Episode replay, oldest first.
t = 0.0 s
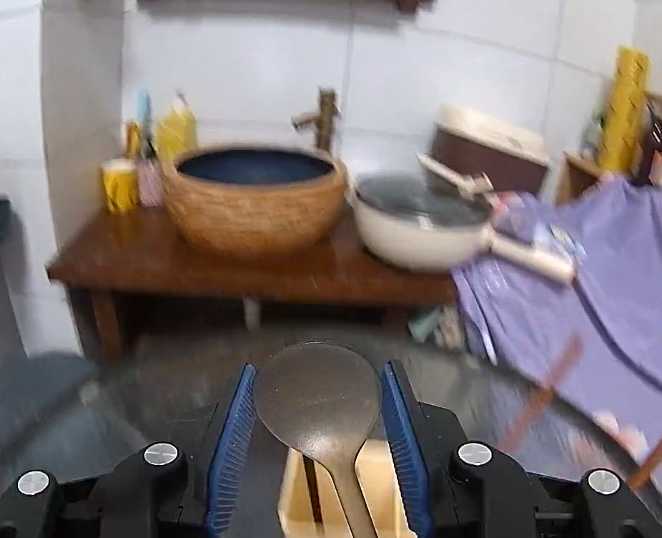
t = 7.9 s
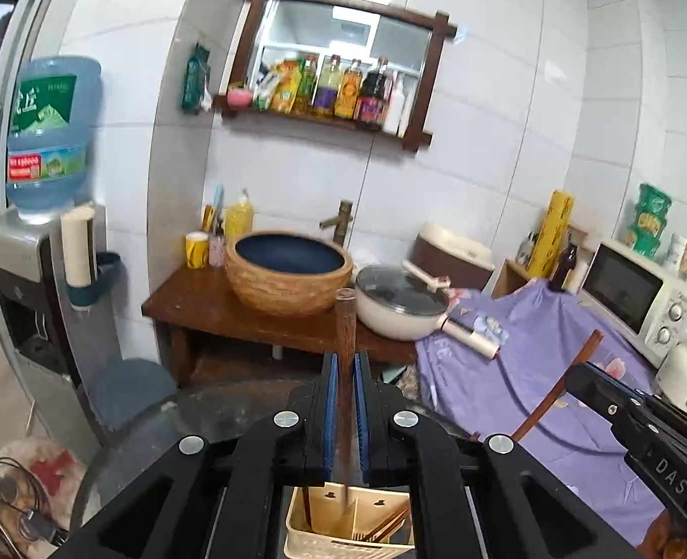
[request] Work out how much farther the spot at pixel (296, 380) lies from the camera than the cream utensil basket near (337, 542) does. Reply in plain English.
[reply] Around 425 millimetres deeper.
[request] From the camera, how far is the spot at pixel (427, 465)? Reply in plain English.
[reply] Approximately 61 millimetres.
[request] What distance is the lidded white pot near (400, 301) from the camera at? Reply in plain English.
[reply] Roughly 821 millimetres from the viewpoint.
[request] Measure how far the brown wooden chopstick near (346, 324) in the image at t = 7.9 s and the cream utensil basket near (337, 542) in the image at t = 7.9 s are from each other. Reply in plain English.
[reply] Straight line: 275 millimetres.
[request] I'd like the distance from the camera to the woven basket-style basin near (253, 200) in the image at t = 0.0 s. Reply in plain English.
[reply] Approximately 732 millimetres.
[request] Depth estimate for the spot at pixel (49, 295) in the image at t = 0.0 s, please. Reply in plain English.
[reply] Somewhere near 822 millimetres.
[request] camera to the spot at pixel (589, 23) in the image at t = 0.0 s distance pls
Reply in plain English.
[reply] Estimated at 989 millimetres.
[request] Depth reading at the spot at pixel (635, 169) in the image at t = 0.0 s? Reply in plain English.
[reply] It's 901 millimetres away.
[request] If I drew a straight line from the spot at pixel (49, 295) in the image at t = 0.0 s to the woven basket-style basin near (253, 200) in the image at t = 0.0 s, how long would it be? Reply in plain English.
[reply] Roughly 525 millimetres.
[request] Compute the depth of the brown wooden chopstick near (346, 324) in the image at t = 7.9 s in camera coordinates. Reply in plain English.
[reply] Roughly 115 millimetres.
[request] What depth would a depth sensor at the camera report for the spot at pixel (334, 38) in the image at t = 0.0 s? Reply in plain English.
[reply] 998 millimetres or so.
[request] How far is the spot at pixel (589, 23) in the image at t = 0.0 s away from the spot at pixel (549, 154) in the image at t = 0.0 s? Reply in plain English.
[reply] Roughly 438 millimetres.
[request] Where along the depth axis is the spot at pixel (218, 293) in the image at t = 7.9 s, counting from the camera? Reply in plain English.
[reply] The spot at pixel (218, 293) in the image at t = 7.9 s sits about 886 millimetres away.
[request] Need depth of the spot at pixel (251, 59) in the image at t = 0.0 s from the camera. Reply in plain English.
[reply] Around 1006 millimetres.
